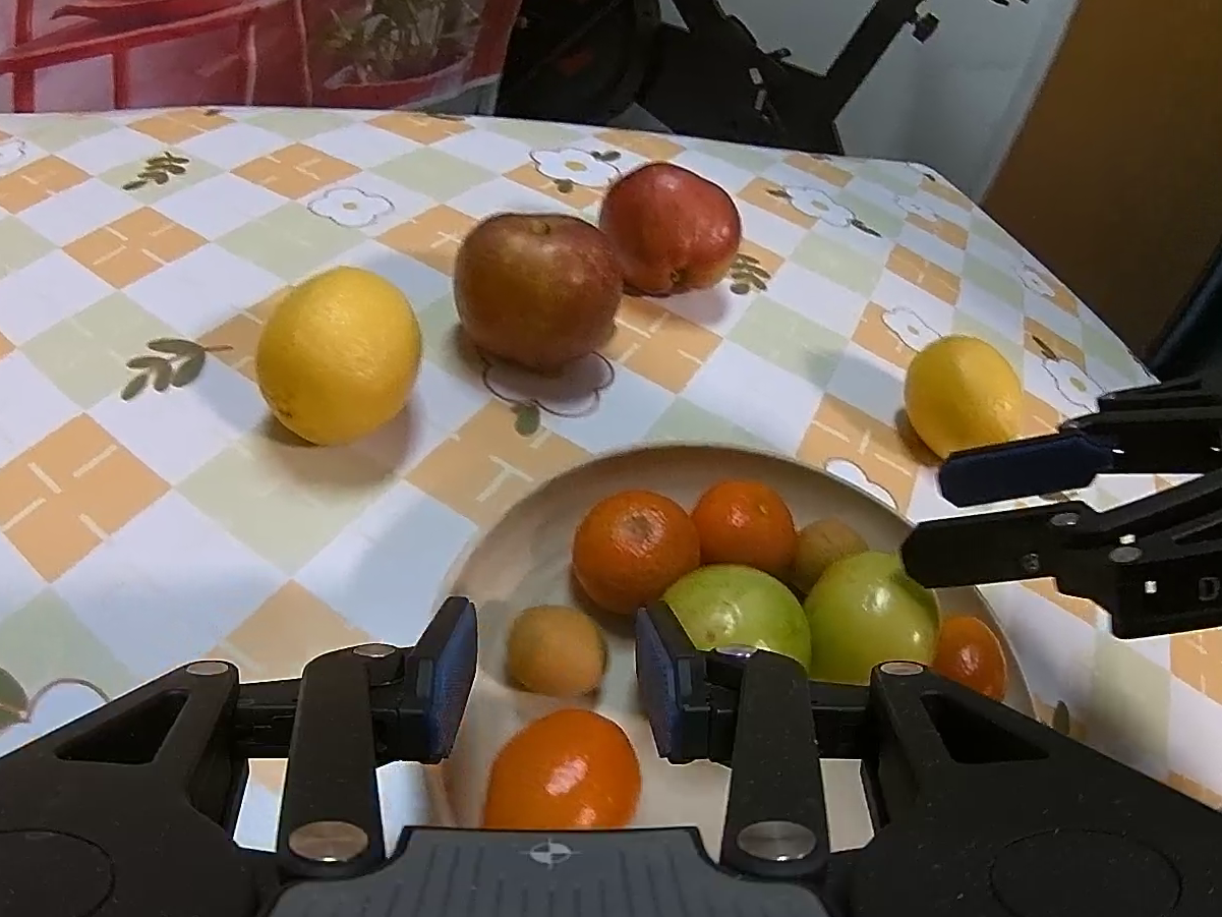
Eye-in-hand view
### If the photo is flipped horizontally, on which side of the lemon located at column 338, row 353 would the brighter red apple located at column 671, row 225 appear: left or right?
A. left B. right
A

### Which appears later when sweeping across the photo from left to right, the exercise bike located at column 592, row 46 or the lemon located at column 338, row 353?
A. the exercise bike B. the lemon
A

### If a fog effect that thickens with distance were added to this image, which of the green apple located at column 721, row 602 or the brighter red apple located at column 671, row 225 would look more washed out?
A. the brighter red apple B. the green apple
A

